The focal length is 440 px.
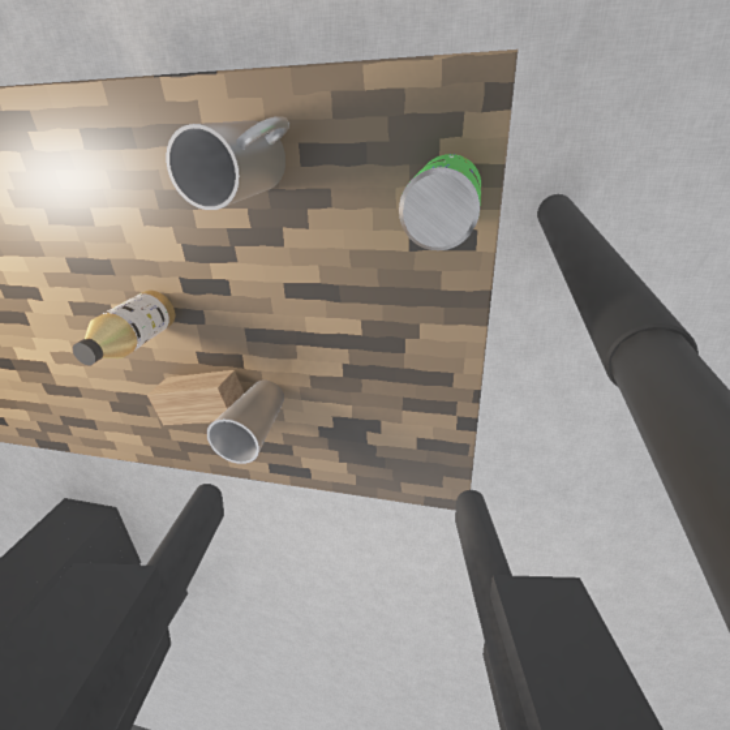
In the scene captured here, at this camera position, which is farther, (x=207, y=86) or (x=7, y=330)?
(x=7, y=330)

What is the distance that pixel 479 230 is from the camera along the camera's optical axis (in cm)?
48.0

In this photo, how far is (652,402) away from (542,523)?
1512mm

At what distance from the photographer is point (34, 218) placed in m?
0.605

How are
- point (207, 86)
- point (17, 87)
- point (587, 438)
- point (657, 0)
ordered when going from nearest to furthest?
point (207, 86), point (17, 87), point (657, 0), point (587, 438)

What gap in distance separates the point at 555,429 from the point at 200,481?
156.0cm

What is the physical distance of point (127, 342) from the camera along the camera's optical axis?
54.7cm

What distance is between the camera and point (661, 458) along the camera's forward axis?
342mm

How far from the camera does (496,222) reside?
0.472m

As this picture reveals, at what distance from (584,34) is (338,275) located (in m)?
0.920

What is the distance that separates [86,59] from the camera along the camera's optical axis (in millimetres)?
1253

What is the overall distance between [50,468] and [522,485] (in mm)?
2314

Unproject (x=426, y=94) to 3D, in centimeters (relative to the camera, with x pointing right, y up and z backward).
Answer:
(6.0, 26.1, -42.9)

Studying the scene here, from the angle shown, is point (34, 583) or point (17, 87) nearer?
point (17, 87)

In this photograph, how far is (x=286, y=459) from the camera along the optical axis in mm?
724

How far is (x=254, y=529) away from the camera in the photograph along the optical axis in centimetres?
215.9

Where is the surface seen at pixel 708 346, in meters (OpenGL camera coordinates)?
(0.964, 0.053, -1.247)
